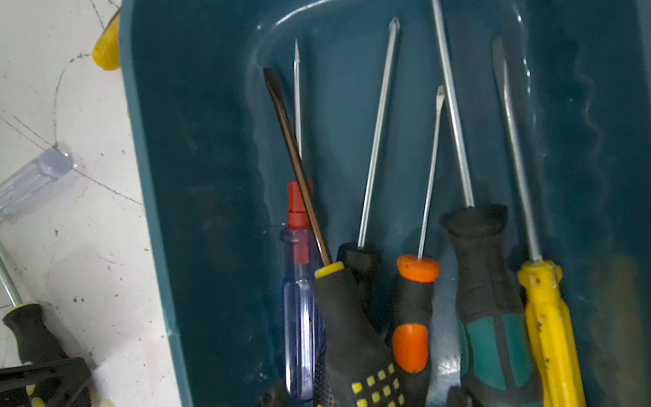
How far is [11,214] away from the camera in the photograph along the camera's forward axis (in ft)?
0.844

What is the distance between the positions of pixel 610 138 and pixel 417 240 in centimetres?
8.6

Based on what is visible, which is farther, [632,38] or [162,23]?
[162,23]

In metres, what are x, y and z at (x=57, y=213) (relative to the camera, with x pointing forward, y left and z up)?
(0.244, 0.172, -0.007)

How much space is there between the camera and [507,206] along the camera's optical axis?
151 mm

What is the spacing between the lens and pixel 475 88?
0.153m

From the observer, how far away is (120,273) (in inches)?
9.05

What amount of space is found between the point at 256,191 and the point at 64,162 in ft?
0.462

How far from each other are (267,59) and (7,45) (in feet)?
0.621

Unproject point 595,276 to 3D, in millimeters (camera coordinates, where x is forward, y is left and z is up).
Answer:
(123, -106, -27)

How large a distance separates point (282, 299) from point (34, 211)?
184 mm

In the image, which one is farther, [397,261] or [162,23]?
[397,261]

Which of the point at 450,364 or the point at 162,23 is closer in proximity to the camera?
the point at 162,23

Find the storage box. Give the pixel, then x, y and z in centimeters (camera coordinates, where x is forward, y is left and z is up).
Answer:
(206, 176), at (15.9, 5.1, 1.1)

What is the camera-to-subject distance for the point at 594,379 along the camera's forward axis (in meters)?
0.131

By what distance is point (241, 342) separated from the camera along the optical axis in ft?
0.537

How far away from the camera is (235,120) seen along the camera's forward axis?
17.9 cm

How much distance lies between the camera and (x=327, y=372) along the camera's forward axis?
0.467 feet
